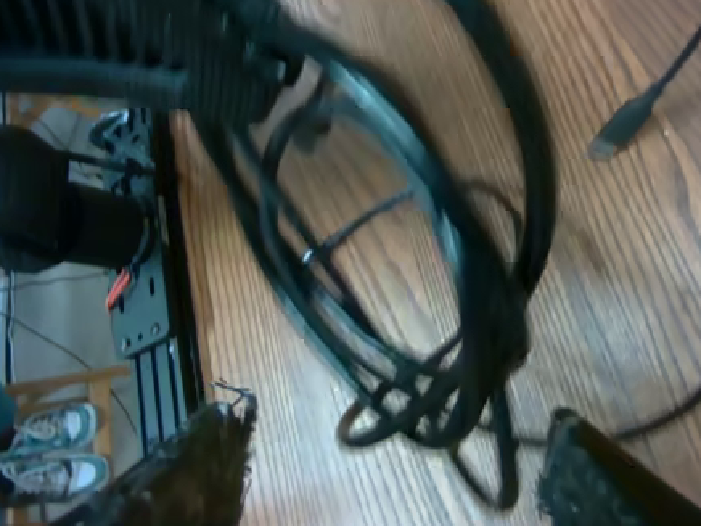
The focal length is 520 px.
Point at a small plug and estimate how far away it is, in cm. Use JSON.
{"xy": [623, 127], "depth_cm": 28.3}
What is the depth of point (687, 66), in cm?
27.2
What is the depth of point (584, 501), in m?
0.076
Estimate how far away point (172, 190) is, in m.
0.459
